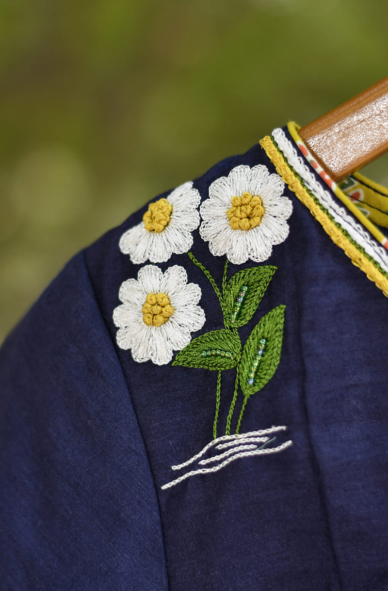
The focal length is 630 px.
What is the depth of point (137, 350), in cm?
28.3
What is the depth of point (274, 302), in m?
0.261
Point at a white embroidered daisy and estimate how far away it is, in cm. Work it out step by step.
Pixel: (245, 214)
Opposite edges: (226, 255), (266, 167)
Span in the image = √((266 − 226)² + (255 − 167)²) = 97 px
Actual span ≈ 4.1 cm
Depth = focal length × actual span ÷ span in the image = 630 × 4.1 ÷ 97 = 26.6 cm
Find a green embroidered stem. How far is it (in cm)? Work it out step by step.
Pixel: (232, 403)
Opposite edges: (226, 434), (239, 364)
Span in the image = √((239 − 226)² + (434 − 364)²) = 71 px
Actual span ≈ 3.0 cm
Depth = focal length × actual span ÷ span in the image = 630 × 3.0 ÷ 71 = 26.6 cm
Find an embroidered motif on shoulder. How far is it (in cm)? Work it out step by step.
Pixel: (179, 311)
Opposite edges: (212, 183), (212, 471)
Span in the image = 471 − 183 = 288 px
Actual span ≈ 12.4 cm
Depth = focal length × actual span ÷ span in the image = 630 × 12.4 ÷ 288 = 27.1 cm
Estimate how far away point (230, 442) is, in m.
0.267
